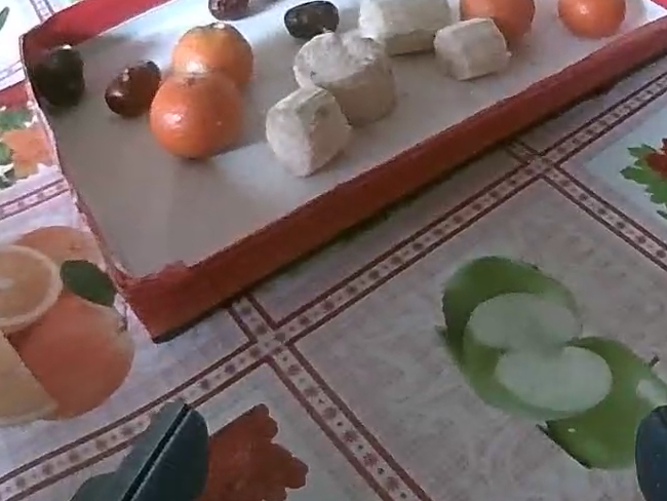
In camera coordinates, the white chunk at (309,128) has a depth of 9 inches.
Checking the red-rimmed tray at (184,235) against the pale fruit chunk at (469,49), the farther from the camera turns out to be the pale fruit chunk.
